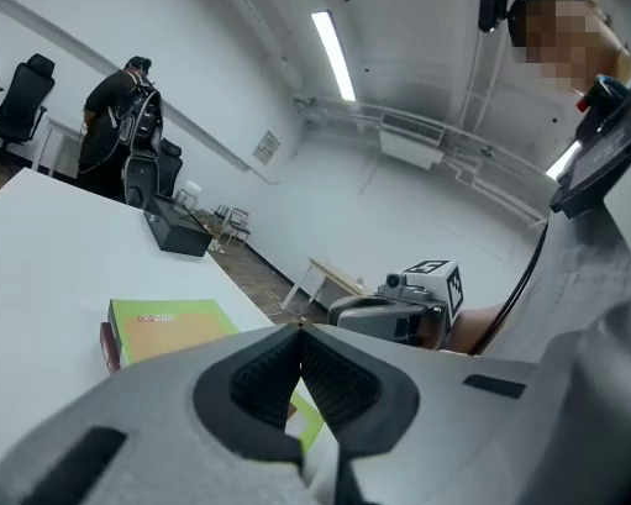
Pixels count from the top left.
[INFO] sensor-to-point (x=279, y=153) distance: 3.40 metres
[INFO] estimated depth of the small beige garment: Small beige garment not found
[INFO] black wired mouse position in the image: Black wired mouse not visible
